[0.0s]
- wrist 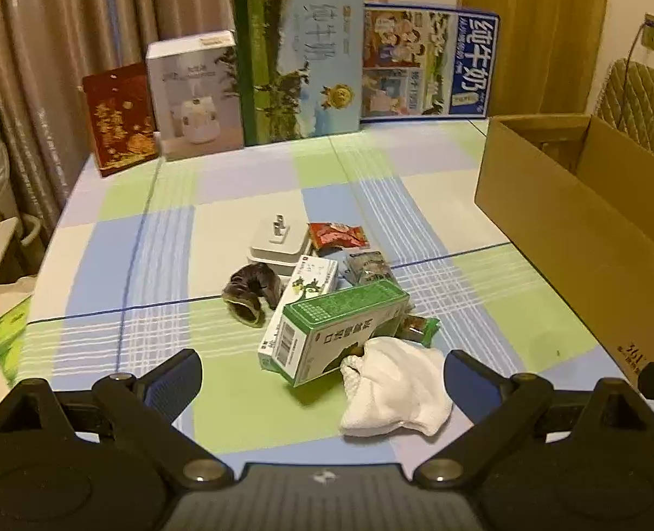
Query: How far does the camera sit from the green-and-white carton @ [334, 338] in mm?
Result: 286 mm
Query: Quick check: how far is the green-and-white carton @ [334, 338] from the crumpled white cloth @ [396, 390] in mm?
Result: 58 mm
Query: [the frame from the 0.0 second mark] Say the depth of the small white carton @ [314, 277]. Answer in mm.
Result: 388 mm
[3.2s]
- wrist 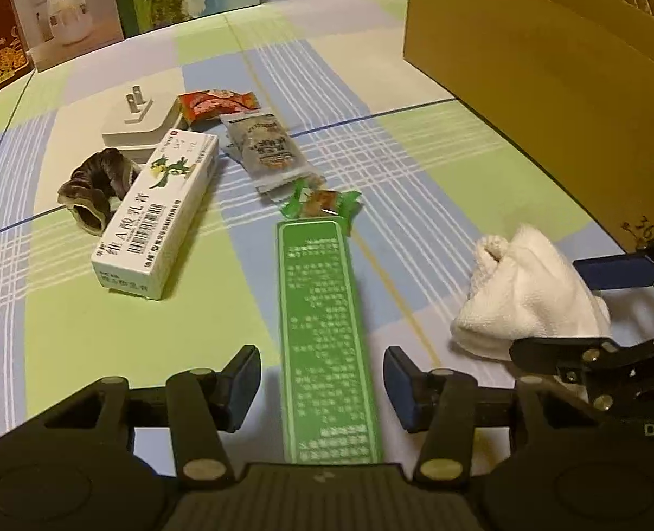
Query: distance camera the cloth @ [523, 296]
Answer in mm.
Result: 165 mm
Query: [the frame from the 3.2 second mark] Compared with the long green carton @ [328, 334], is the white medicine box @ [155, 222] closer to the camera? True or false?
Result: False
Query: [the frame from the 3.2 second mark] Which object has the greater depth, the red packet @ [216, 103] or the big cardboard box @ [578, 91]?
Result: The red packet
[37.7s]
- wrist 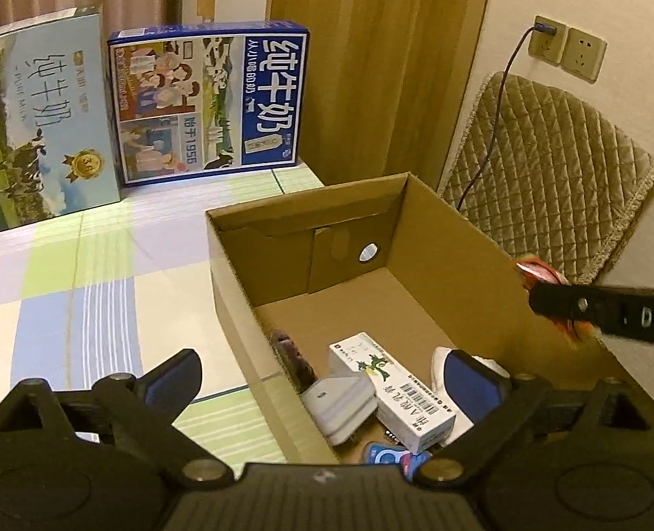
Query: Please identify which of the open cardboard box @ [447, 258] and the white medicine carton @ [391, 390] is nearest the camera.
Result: The white medicine carton
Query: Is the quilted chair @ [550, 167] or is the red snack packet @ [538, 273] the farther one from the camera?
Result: The quilted chair
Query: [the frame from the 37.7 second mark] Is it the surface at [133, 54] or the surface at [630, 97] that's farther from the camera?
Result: The surface at [630, 97]
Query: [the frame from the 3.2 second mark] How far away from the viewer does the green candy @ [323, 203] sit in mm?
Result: 242 mm
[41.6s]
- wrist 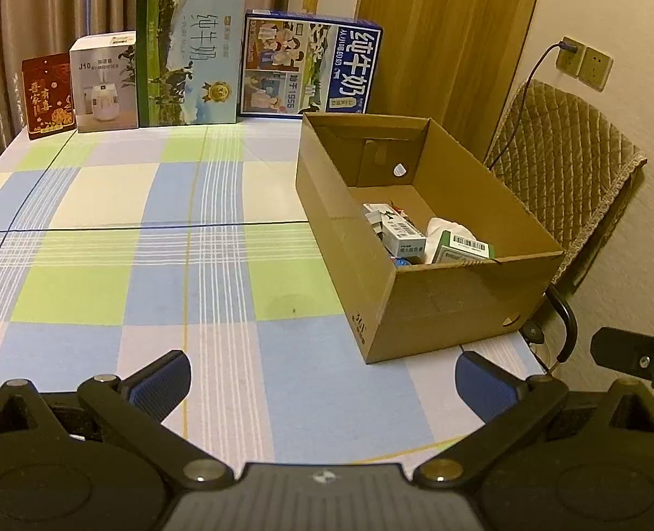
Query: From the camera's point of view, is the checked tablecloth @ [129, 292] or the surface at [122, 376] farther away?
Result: The checked tablecloth @ [129, 292]
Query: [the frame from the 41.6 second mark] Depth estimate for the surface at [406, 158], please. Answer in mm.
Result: 645 mm
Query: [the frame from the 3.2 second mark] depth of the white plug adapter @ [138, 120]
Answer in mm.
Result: 272 mm
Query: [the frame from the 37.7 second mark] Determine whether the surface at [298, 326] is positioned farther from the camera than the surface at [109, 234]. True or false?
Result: False
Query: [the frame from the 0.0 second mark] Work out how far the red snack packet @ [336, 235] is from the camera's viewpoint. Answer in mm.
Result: 445 mm
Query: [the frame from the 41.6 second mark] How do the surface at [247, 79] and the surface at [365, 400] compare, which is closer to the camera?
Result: The surface at [365, 400]
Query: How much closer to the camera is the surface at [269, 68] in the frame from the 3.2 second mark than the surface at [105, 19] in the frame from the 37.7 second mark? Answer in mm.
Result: 636 mm
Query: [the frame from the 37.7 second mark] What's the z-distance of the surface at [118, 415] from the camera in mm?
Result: 74 mm
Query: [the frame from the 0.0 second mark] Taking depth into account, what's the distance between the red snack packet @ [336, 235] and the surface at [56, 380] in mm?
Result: 334 mm
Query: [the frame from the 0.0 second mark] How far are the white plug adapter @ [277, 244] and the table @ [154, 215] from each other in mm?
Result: 202 mm
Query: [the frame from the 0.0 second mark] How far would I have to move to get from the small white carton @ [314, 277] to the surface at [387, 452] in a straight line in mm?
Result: 178 mm
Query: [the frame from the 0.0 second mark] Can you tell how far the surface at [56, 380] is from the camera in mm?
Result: 317 mm
